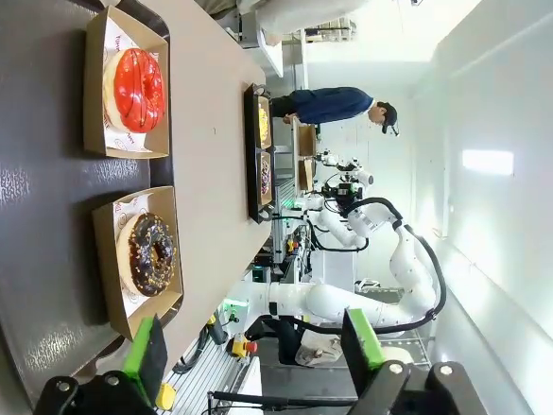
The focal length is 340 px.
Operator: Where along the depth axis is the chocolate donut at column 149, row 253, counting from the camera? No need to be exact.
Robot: 35 cm
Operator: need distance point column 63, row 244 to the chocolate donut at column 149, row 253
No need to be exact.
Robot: 11 cm
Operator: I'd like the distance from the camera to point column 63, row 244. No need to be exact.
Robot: 26 cm
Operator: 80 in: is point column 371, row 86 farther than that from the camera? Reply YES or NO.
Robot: YES
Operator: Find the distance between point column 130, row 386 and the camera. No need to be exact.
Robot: 8 cm
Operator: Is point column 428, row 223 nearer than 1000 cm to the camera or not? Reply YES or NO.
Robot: YES
